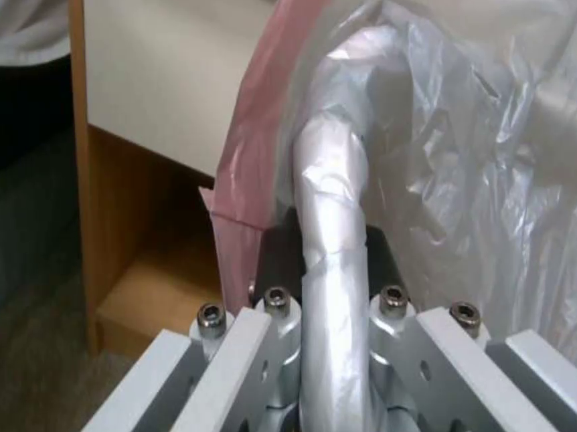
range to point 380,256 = 0.114 metres
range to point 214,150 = 0.307 metres
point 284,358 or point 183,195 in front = point 284,358
